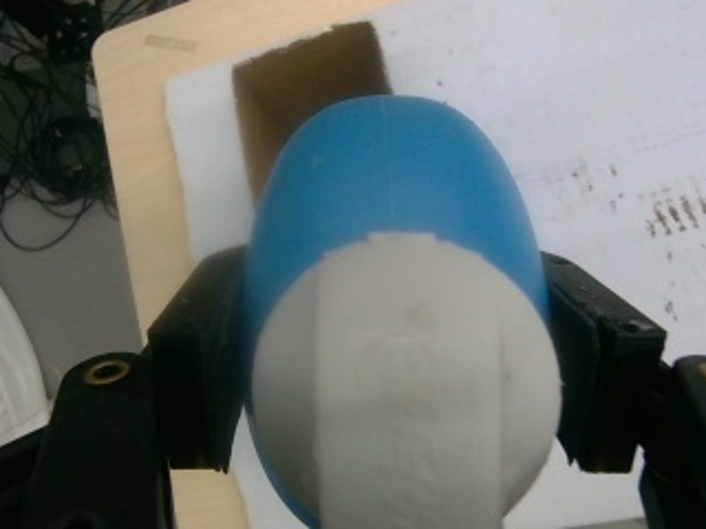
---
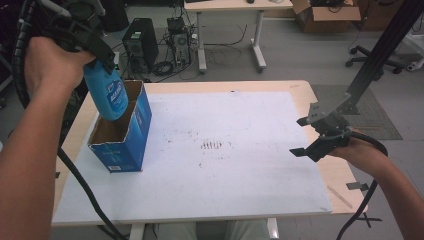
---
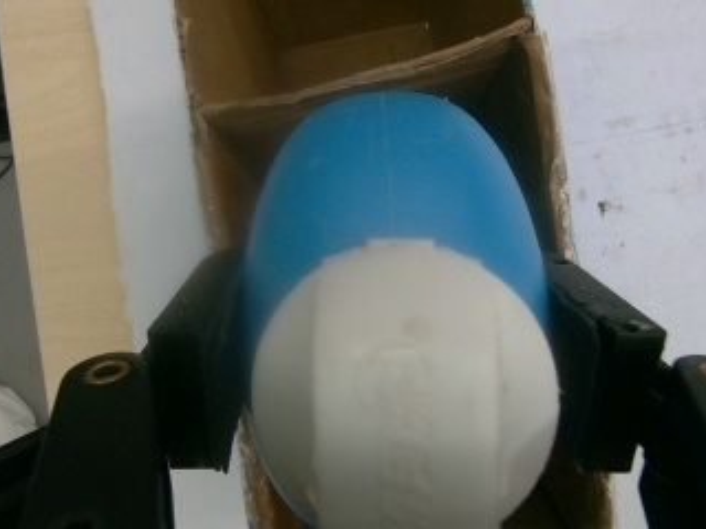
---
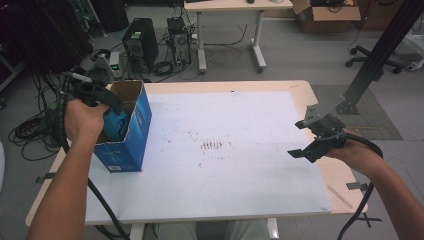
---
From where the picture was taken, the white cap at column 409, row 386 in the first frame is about 6 centimetres away.
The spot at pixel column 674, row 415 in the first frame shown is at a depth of 7 centimetres.
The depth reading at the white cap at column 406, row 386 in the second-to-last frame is 6 centimetres.
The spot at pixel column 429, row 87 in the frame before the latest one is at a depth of 14 centimetres.
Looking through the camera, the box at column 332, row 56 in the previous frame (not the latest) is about 29 centimetres away.
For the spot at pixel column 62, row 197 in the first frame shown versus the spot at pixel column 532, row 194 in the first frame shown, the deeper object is the spot at pixel column 62, row 197 in the first frame shown.
